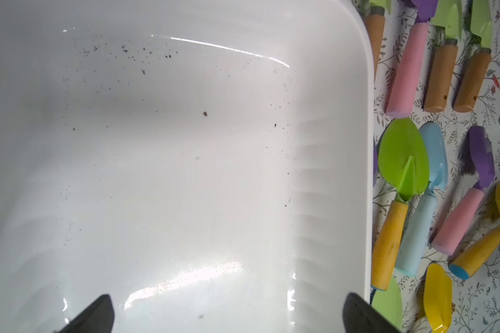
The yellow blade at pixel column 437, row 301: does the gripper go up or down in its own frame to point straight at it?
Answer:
Down.
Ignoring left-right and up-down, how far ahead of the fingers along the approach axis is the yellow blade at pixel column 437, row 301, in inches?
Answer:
6.0 inches.
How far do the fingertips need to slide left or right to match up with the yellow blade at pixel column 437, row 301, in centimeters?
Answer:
Right 29.7 centimeters.
